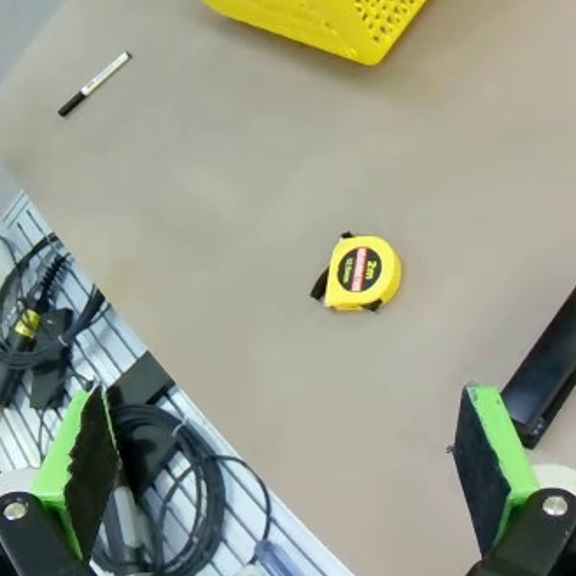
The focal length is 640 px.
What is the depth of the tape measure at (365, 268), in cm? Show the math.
Real size: about 6.3 cm
Endpoints: (345, 309), (381, 239)
Size in pixels = sqrt((381 - 345)^2 + (309 - 239)^2) = 79 px
Depth = focal length * real size / size in pixels = 640 * 6.3 / 79 = 51.0 cm
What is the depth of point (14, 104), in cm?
100.1
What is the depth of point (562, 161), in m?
0.474
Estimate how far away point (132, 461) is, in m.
0.721
